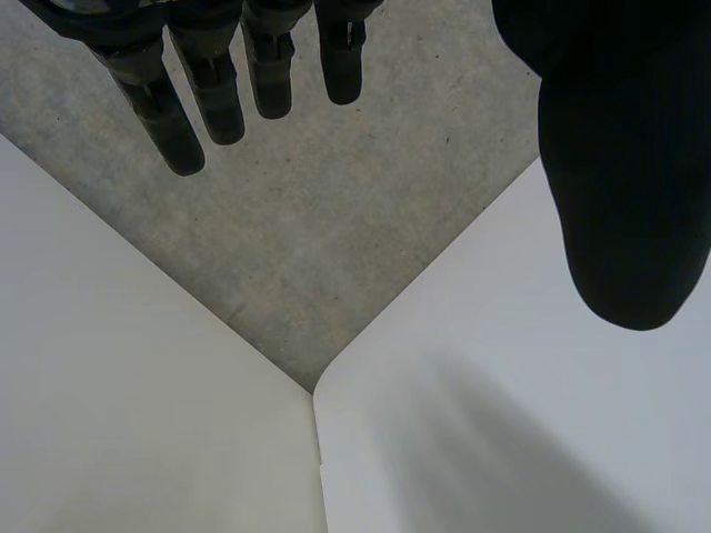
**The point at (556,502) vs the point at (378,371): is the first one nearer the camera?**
yes

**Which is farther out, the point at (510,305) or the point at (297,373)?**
the point at (297,373)

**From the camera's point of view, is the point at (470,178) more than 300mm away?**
yes

